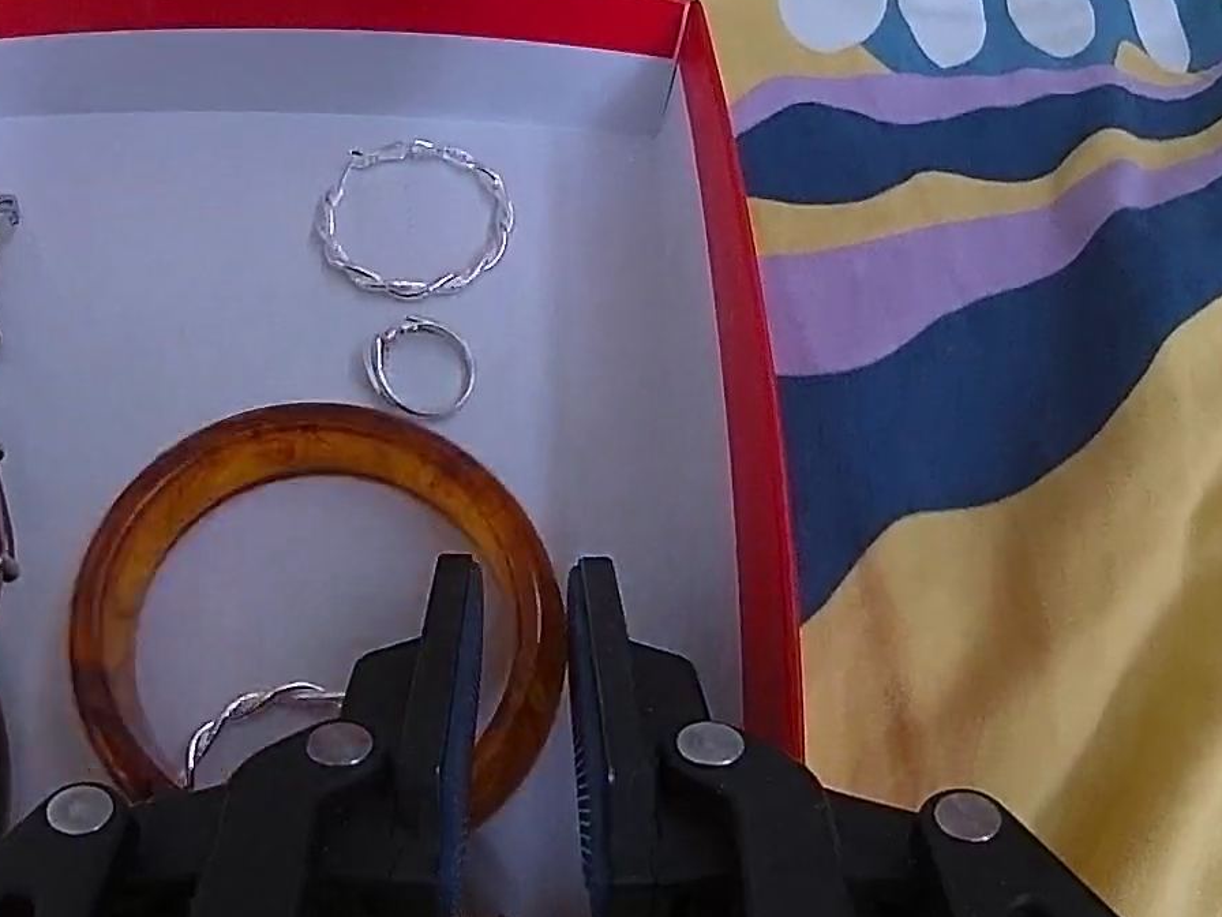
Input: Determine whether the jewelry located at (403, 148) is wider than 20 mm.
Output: Yes
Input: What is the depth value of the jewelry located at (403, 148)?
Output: 179 mm or so.
